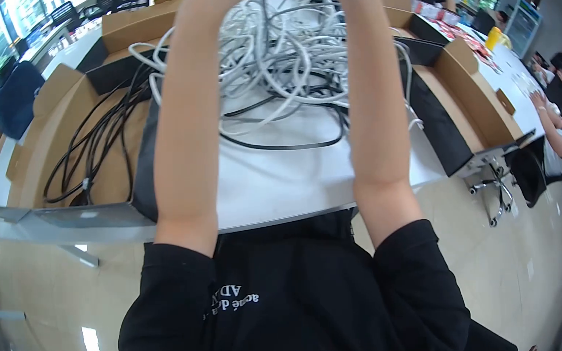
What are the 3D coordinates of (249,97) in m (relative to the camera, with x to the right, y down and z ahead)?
(-0.057, -0.142, 0.387)

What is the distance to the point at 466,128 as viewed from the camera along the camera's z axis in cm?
39.9

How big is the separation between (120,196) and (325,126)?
1.159ft

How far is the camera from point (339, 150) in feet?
1.10

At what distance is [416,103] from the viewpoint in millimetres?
379

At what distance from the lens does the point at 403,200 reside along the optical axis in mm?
236

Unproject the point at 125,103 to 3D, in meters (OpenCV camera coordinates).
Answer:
(-0.272, -0.122, 0.306)

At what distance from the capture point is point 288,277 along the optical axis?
221 mm

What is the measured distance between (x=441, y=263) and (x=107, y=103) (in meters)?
0.63

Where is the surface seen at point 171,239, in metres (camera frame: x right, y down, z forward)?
(-0.111, 0.067, 0.202)

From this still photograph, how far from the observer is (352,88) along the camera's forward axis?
20.9 centimetres

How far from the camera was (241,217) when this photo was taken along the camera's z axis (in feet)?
0.93

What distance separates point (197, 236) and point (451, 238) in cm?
149.5

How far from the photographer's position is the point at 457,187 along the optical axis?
1.22 m

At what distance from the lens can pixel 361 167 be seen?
0.26m
